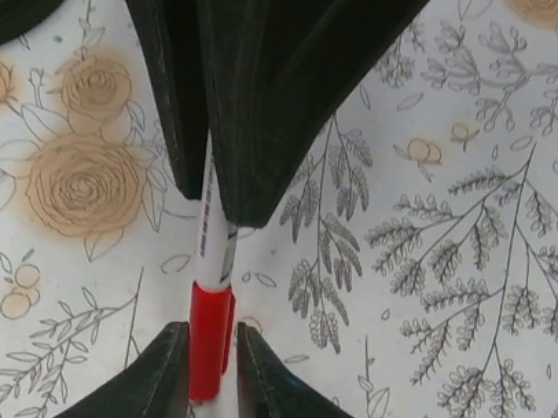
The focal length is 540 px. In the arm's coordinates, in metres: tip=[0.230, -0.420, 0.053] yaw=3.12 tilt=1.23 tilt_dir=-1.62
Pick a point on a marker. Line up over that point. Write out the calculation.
Marker: at (217, 234)
Where the gripper would land: (211, 336)
Error right in the image ≈ 0.000 m
Error up in the image ≈ 0.020 m
Image right, in the arm's axes = (cos(yaw), sin(yaw)) = (cos(3.12), sin(3.12)) = (-1.000, 0.022)
Image up, in the arm's axes = (-sin(yaw), cos(yaw)) = (-0.022, -1.000)
Move = error right × image right + error up × image up = 0.000 × (-1.000, 0.022) + 0.020 × (-0.022, -1.000) = (0.000, -0.020) m
New position = tip + move = (0.230, -0.420) + (0.000, -0.020) = (0.230, -0.440) m
Distance to move = √(0.000² + (-0.020)²) = 0.02000 m
Lined up before the move (within 0.02 m)? 0.02000 ≥ 0.02, so no
